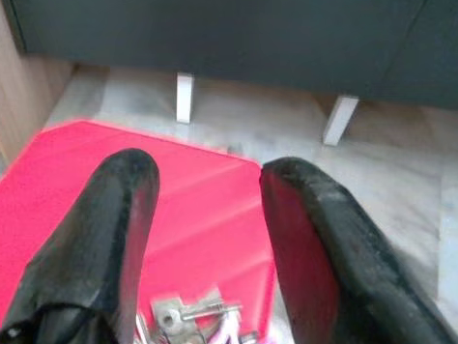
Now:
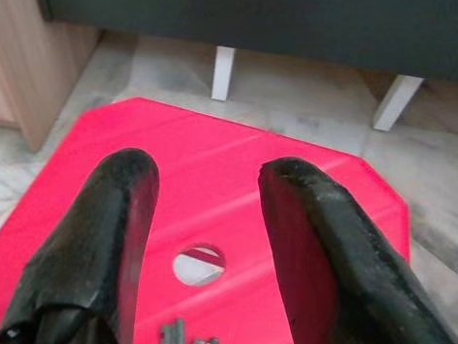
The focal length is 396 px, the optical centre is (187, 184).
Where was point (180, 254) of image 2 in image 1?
hidden
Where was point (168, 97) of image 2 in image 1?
[137, 120]
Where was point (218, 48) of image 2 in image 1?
[179, 75]
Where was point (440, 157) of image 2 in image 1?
[382, 168]
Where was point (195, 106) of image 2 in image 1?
[162, 128]
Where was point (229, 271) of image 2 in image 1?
hidden
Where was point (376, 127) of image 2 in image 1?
[325, 142]
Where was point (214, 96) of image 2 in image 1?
[179, 118]
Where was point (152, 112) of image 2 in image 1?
[92, 131]
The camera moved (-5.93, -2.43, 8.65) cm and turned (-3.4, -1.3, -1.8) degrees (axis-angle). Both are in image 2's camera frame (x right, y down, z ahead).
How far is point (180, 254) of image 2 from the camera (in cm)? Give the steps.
Match in image 1: hidden, so can't triangulate
Depth by eye ≈ 24.5 cm
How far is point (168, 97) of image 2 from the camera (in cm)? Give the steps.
Match in image 1: (137, 120)
Lens distortion: small
With the camera's turn undone = (137, 120) rotated by (3.4, 1.3, 1.8) degrees = (148, 94)
Shift in x = 148 - 168 = -20 px
Pixels from centre = 148 - 187 = -39 px
Depth = (focal length · move right - pixels from centre · move ahead) / shift = (396 · (-5.93) - (-39) · 8.65) / (-20) = (-2348.28 - (-337.35)) / (-20) = -2010.93 / (-20) = 100.5 cm
